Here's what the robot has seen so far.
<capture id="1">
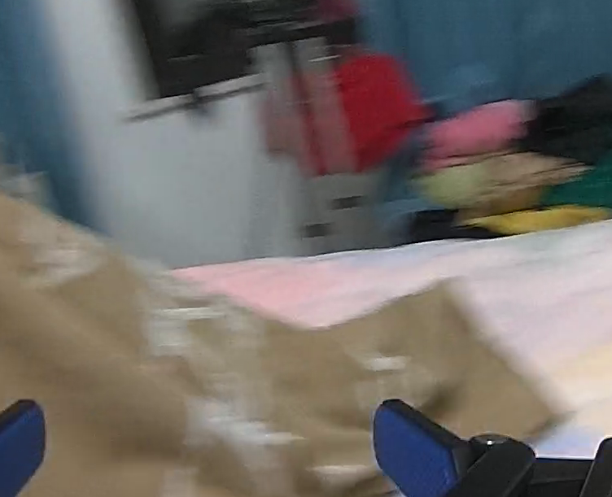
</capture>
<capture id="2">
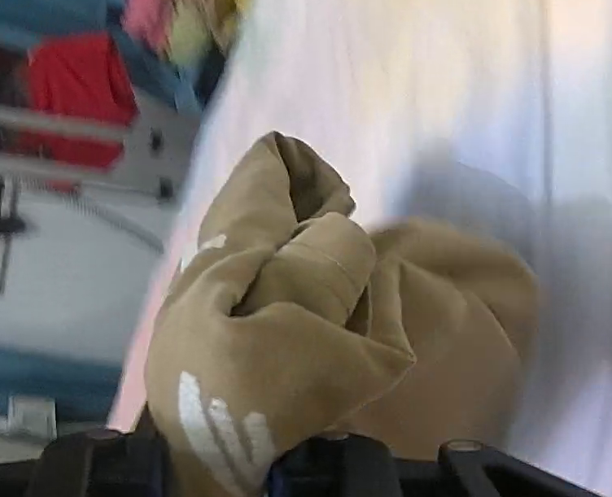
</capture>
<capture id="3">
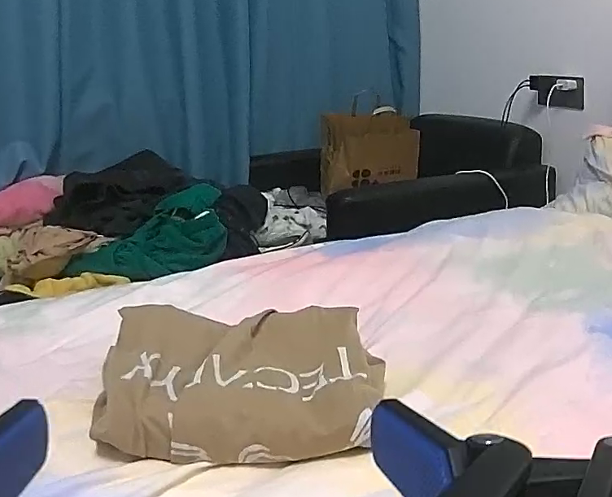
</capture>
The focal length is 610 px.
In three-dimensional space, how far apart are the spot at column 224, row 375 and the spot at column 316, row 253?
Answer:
approximately 42 cm
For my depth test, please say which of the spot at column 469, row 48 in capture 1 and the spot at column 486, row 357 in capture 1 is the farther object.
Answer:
the spot at column 469, row 48 in capture 1
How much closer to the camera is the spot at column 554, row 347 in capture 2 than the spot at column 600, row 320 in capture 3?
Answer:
43 cm
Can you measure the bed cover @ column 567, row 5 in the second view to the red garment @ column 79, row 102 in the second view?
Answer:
approximately 127 cm
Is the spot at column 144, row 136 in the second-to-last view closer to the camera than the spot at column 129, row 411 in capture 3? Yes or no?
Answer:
no
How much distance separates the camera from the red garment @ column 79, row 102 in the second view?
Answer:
approximately 132 cm
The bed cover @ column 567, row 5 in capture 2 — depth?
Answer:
approximately 26 cm
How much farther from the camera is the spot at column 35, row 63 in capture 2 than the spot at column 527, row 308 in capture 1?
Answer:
71 cm
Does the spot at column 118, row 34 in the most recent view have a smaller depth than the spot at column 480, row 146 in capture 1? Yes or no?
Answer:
no
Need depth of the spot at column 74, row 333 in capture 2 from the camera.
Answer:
approximately 201 cm
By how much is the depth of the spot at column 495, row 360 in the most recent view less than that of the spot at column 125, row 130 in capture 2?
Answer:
78 cm
